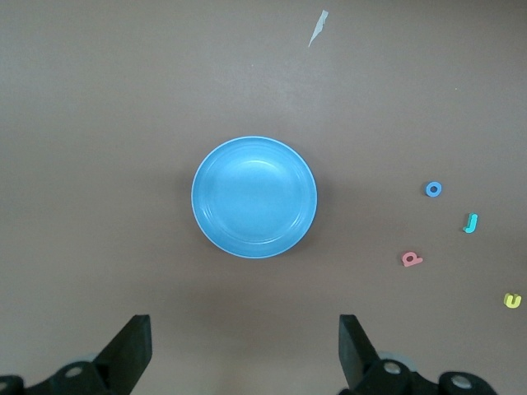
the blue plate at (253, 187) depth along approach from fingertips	35.9cm.
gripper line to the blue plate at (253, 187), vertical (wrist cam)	Up 5.3cm.
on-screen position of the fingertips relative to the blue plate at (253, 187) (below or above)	Below.
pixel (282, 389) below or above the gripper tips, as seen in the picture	Below.
